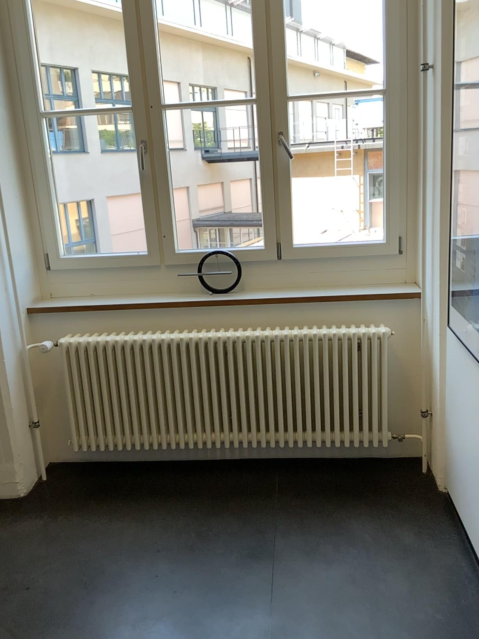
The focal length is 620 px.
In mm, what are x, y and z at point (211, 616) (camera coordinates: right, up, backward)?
(-96, -1038, -2206)

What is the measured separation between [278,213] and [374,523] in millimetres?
1520

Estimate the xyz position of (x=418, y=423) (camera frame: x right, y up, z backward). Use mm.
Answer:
(903, -525, -3128)

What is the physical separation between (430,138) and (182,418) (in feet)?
5.73

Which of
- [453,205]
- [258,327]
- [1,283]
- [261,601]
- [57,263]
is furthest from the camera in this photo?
[57,263]

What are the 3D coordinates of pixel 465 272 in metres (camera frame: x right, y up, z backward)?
(0.78, 0.16, -2.14)

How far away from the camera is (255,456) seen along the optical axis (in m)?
3.26

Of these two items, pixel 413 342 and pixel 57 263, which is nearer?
pixel 413 342

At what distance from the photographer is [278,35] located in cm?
290

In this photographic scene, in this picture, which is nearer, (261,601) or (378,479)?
(261,601)

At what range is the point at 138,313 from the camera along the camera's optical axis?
125 inches

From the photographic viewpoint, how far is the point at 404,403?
314cm

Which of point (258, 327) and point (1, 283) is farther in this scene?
point (258, 327)

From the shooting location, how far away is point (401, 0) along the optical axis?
9.28ft

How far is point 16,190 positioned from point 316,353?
1.69 metres

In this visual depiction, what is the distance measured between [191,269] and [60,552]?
1.47m

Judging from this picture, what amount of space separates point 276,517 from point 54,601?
0.96 meters

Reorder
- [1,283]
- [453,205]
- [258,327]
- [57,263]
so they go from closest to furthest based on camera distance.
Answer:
[453,205] → [1,283] → [258,327] → [57,263]

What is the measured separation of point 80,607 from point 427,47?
8.32 ft

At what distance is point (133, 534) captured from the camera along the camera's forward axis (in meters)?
2.70

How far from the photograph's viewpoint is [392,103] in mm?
2955

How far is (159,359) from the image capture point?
3044mm

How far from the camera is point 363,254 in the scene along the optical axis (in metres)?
3.16
